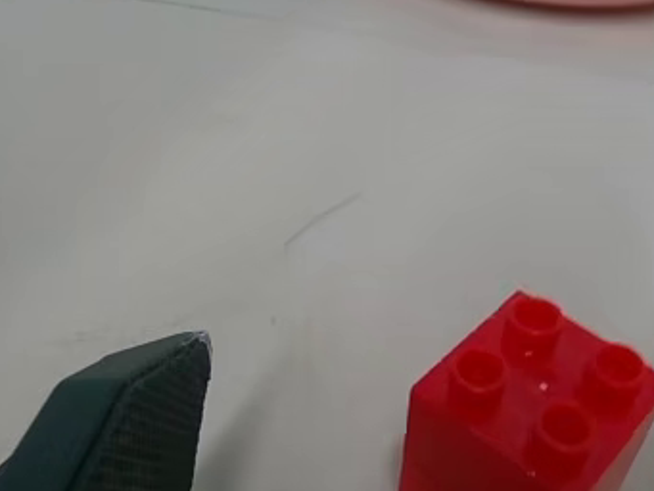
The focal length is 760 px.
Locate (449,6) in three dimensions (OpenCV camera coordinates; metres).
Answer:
(0.046, -0.089, 0.283)

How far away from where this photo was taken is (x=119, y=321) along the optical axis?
169 mm

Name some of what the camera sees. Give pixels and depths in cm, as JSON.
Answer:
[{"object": "small red plastic studded cube", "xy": [532, 444], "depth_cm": 10.0}]

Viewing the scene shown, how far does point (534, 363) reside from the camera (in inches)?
4.43

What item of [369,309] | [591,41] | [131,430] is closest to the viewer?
[131,430]

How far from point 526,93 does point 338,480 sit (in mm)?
151

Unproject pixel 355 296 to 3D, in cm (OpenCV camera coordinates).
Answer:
(0.7, 1.2, 17.2)

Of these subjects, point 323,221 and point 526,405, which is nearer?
point 526,405

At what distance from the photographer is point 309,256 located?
183 millimetres

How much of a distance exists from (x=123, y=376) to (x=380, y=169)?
0.450 ft

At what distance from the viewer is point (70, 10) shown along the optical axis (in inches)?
11.20

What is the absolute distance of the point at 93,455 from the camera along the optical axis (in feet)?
0.222

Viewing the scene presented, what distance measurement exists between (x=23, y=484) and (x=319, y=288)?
0.370ft

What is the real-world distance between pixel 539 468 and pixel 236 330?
8.2 centimetres

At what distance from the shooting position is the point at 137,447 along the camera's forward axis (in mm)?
76

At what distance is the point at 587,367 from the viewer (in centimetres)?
10.9

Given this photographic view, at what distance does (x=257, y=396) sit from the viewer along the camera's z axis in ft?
0.499

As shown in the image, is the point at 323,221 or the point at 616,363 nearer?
the point at 616,363
